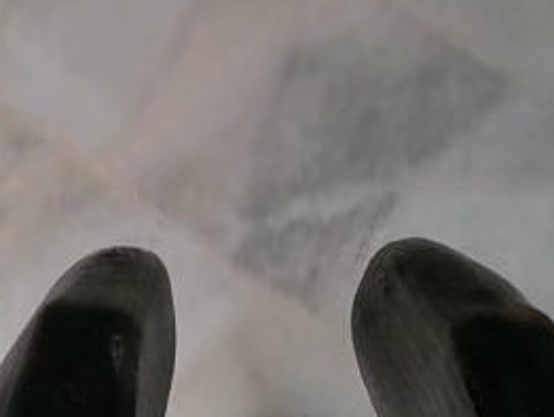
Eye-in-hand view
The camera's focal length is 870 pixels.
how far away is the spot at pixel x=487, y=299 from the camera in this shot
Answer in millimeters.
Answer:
81 mm from the camera.
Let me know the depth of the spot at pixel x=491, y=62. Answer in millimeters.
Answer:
721 mm or so.
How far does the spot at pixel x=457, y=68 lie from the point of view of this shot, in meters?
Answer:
0.720 m, roughly.
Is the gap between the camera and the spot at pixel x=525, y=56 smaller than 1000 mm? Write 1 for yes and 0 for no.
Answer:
1
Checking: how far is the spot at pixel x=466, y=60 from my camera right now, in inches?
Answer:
Approximately 28.4 in.
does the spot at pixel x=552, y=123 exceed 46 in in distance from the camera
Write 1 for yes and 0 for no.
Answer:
0
